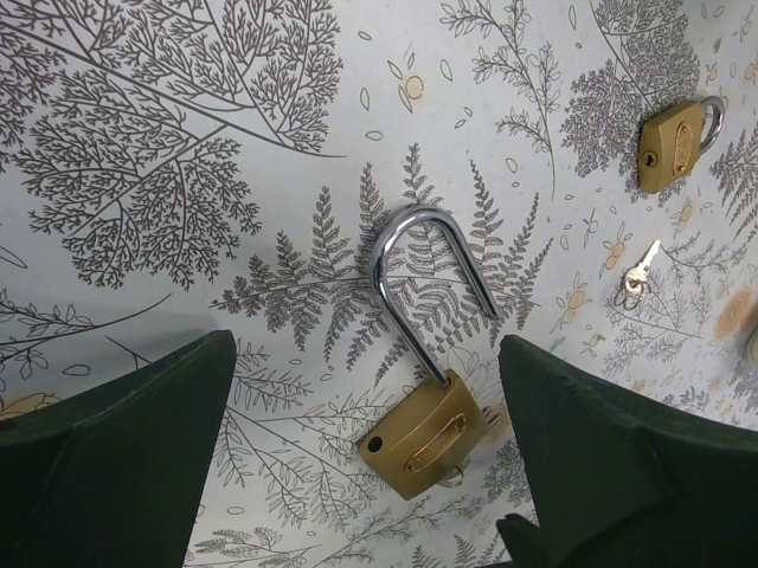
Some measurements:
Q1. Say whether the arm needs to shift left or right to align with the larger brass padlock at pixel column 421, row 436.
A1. right

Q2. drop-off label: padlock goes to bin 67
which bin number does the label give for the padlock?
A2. bin 67

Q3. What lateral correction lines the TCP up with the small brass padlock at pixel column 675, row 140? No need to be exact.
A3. 15 cm right

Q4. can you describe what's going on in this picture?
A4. A gripper with two dark fingers is over a white surface printed with ferns, branches and leaves. An open padlock with a long shackle sits near the fingers, and a smaller padlock lies toward the upper right. There are also some small keys on the right side.

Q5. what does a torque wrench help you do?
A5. it helps you tighten a bolt or nut to a specific torque.

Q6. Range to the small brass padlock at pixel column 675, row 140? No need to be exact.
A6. about 22 cm

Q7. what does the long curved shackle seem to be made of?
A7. it looks like shiny, silver-coloured metal.

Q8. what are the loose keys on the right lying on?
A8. a white surface with a plant pattern

